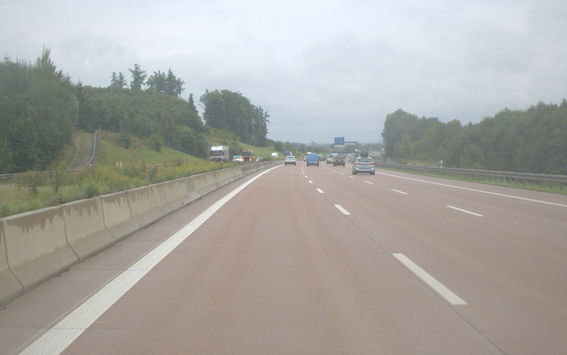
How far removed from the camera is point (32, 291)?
12106mm

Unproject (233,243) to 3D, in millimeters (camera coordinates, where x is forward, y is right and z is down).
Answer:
(19504, -861, 1122)

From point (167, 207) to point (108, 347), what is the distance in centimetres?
1817

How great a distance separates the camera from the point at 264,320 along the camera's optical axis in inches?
418

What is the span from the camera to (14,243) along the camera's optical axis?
1207cm

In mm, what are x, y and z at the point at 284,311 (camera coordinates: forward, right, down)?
(10994, 15, 1287)

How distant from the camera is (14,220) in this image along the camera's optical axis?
12.6 m

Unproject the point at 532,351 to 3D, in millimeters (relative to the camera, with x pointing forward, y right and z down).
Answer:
(9070, 1989, 1381)

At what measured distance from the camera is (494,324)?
10385 millimetres

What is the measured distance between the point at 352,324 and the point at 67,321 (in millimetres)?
2608

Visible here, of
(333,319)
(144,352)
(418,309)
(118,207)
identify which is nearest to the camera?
(144,352)

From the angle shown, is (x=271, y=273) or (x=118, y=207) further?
(x=118, y=207)

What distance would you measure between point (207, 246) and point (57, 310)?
7706 millimetres

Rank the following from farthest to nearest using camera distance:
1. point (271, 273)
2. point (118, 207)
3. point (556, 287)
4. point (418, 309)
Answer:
1. point (118, 207)
2. point (271, 273)
3. point (556, 287)
4. point (418, 309)

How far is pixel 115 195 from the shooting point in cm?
2039

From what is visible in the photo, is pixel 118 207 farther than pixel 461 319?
Yes

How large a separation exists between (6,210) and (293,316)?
12.4 ft

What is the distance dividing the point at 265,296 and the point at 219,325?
7.60ft

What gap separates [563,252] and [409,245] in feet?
8.68

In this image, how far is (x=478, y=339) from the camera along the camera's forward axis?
9.67 meters

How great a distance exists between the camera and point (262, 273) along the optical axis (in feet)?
47.8

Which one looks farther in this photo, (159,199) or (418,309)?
(159,199)

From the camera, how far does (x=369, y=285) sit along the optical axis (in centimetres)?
1354
